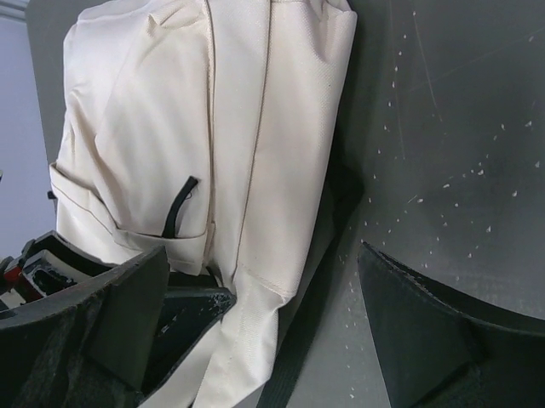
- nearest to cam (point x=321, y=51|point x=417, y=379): Point x=417, y=379.
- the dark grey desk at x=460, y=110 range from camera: 0.172 m.
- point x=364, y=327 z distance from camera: 0.224 m.
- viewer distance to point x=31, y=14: 0.635 m.
